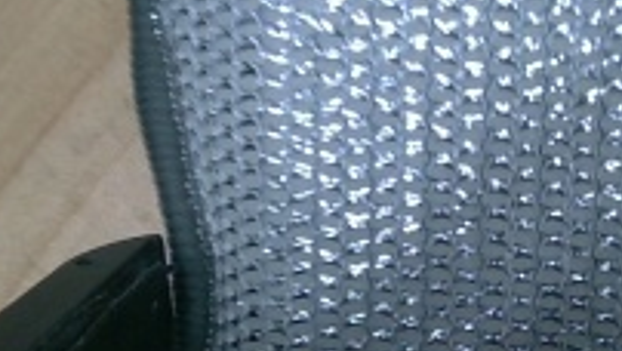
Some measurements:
### At what distance from the camera does point [254, 281] appear?
a. 16.6 cm
b. 4.0 cm
c. 8.1 cm
d. 33.6 cm
c

### For this image, determine the depth of point [207, 44].
a. 2.2 cm
b. 8.1 cm
c. 1.2 cm
d. 4.3 cm
b

### Tell me how far it is between point [32, 20] and point [207, 44].
a. 1.4 cm
b. 3.2 cm
c. 2.1 cm
d. 4.9 cm
d

### What's the distance to point [96, 69] from the camera position?
a. 22.4 cm
b. 11.4 cm
b

### Which one is deeper in the image, point [364, 87] or point [140, 177]?
a. point [364, 87]
b. point [140, 177]
b

### distance camera point [41, 244]
a. 39.9 cm
b. 21.7 cm
c. 11.8 cm
c

### Find the depth of point [32, 20].
a. 34.3 cm
b. 11.6 cm
c. 16.7 cm
d. 23.9 cm
b

